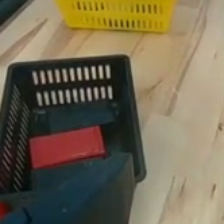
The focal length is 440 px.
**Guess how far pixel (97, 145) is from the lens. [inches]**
16.0

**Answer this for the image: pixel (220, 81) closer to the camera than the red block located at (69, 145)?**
No

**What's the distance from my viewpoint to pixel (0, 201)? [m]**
0.329

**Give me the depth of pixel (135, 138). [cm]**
36.2

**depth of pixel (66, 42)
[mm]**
555

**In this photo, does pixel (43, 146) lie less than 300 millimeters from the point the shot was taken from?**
No

